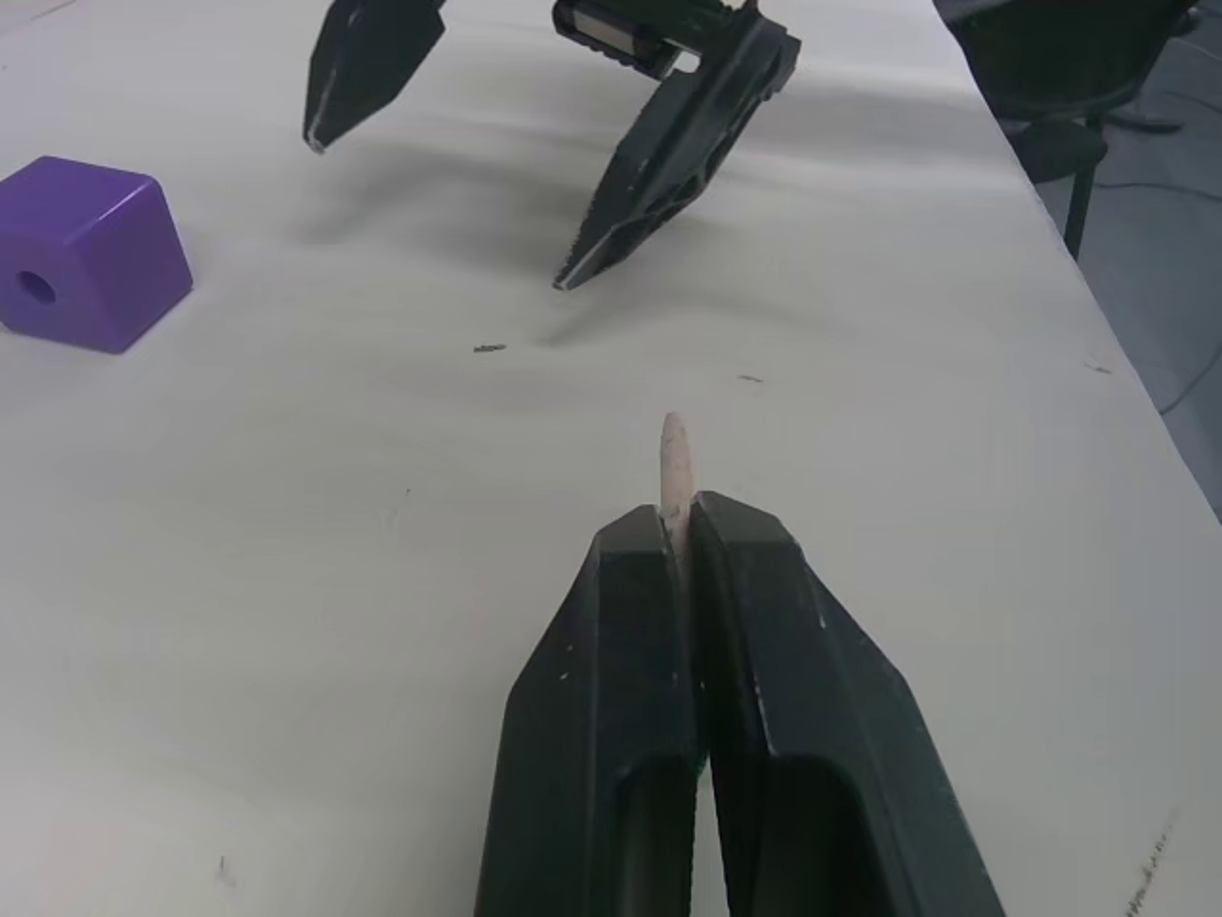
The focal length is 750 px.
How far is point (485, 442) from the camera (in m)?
0.158
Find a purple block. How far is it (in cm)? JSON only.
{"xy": [96, 268], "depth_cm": 15.5}
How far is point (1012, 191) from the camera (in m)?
0.263
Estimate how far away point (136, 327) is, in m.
0.170
